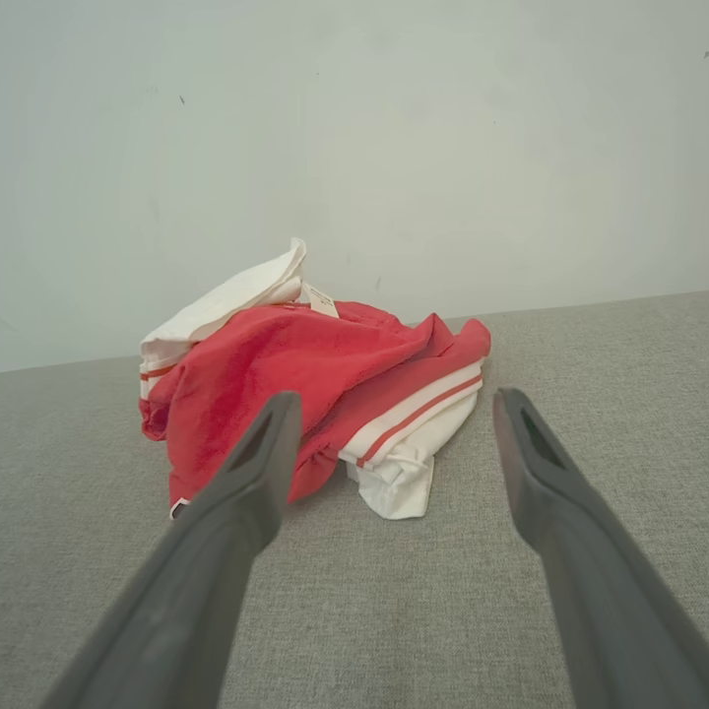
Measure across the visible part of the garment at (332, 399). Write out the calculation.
Real span ≈ 18.8 cm
Edges: (143, 410), (475, 391)
Apparent span = √((475 - 143)² + (410 - 391)²) = 333 px
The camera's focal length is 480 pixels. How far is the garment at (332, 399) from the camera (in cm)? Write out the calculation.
Distance = focal length × real span / apparent span = 480 × 18.8 / 333 = 27.1 cm
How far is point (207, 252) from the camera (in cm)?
63.5
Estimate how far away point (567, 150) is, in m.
0.540
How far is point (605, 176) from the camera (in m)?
0.549
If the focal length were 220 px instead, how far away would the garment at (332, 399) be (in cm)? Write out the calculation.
Distance = focal length × real span / apparent span = 220 × 18.8 / 333 = 12.4 cm
